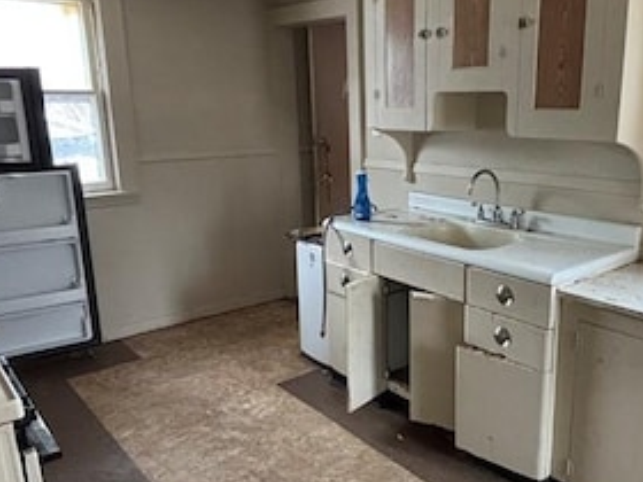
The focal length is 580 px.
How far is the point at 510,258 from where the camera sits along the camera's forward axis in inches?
86.3

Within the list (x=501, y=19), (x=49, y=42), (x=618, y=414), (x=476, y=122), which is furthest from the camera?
(x=49, y=42)

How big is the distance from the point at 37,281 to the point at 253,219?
1.49 metres

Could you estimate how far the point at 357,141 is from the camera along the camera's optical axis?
372 cm

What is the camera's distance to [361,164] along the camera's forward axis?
3.70 meters

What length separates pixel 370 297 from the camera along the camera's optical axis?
2687 millimetres

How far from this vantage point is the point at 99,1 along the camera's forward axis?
3.71 m

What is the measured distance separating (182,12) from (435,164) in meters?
2.01

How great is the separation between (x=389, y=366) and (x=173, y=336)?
1745mm

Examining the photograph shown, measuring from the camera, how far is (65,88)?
12.4ft

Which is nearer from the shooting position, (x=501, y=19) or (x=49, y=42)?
(x=501, y=19)

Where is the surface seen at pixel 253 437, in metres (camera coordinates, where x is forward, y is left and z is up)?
(2.77, 0.28, -0.91)

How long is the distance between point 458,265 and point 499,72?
0.83 m

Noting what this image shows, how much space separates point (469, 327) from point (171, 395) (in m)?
1.73

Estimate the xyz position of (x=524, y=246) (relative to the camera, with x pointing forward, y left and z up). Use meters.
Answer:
(2.42, -0.89, -0.03)

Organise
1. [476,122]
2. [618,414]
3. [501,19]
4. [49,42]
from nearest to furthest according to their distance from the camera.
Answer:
[618,414], [501,19], [476,122], [49,42]

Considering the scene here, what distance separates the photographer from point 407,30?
2.77 meters

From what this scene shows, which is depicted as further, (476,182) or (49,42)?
(49,42)

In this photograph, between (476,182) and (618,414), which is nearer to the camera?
(618,414)

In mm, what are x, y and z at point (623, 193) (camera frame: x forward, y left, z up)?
(2299, -1284, 198)

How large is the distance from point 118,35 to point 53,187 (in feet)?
3.31

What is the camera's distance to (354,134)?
12.3 feet

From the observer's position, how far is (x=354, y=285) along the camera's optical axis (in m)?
2.62
